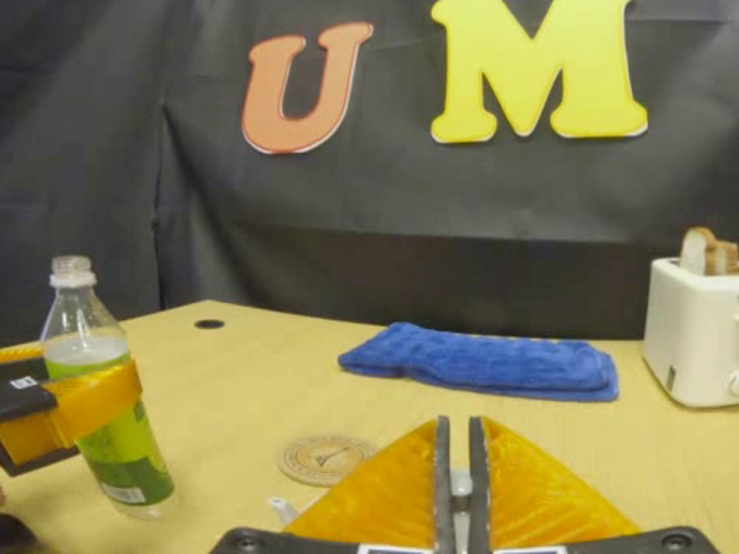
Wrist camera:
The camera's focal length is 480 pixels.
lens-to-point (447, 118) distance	739 millimeters
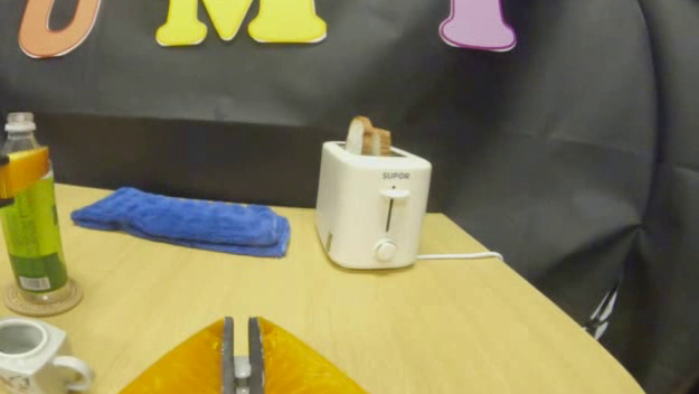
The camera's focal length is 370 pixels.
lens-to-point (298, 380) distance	102 millimeters
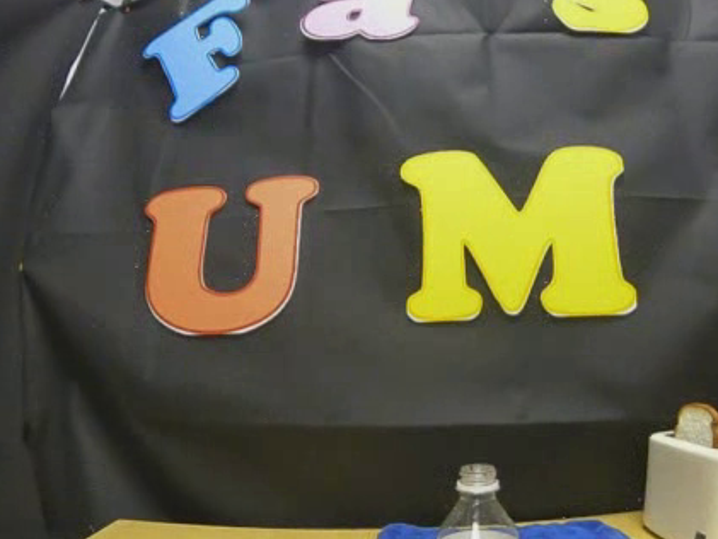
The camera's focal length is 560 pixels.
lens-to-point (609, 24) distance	827 millimeters
